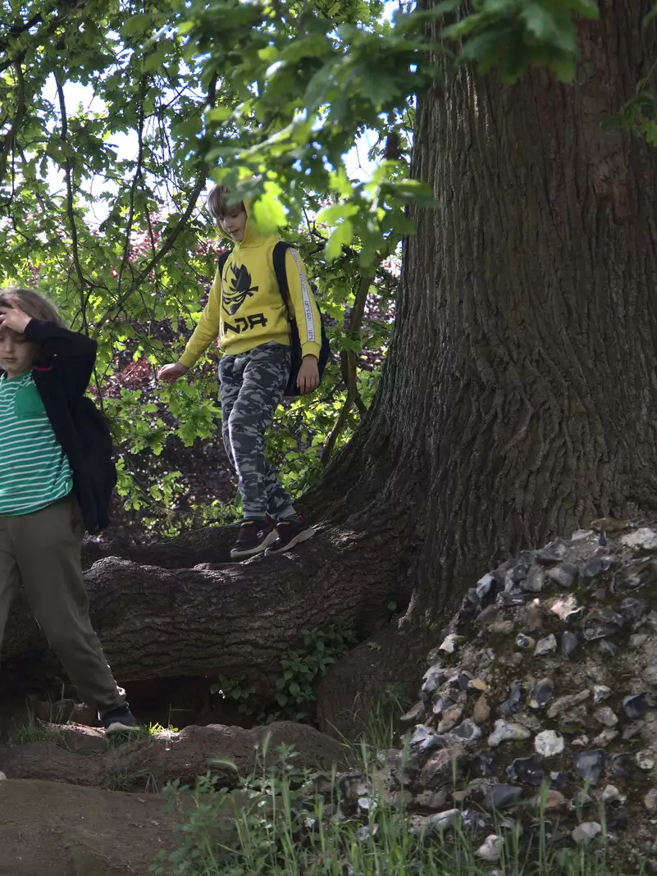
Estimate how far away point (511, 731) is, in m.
3.81
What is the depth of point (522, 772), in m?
3.68
